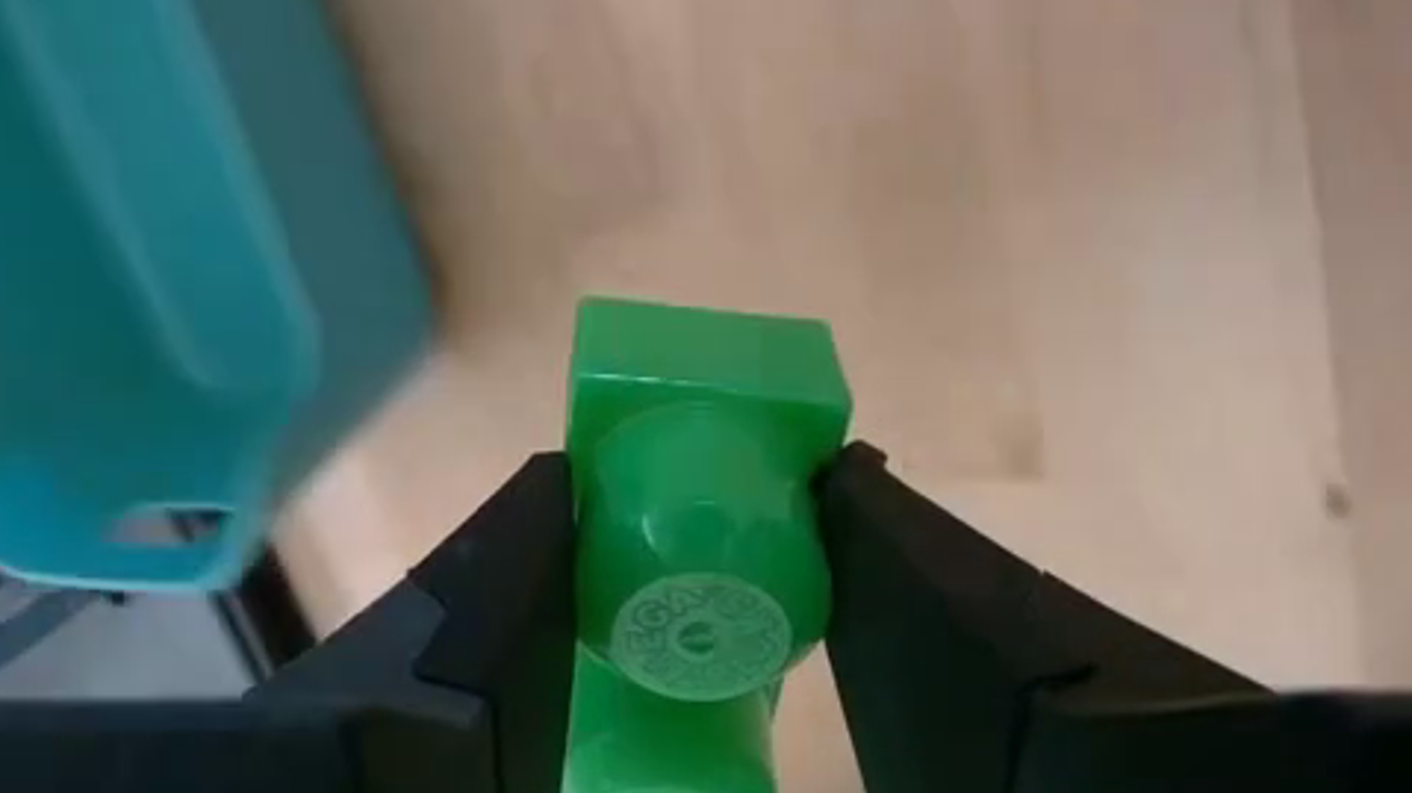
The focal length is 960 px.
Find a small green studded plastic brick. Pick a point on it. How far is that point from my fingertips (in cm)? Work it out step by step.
Where the fingertips would meet: at (716, 495), depth ≈ 11.0 cm
Small green studded plastic brick: at (708, 423), depth ≈ 9.3 cm
Forward = object depth - fingertip depth = 9.3 - 11.0 = -1.7 cm
Right of the fingertips ≈ -0.2 cm
Down from the fingertips ≈ -1.0 cm
Total distance = √(forward² + right² + down²) = √((-1.7)² + (-0.2)² + (-1.0)²) = 2.0 cm
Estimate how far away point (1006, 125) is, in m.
0.16
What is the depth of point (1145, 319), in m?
0.16
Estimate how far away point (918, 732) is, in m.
0.08
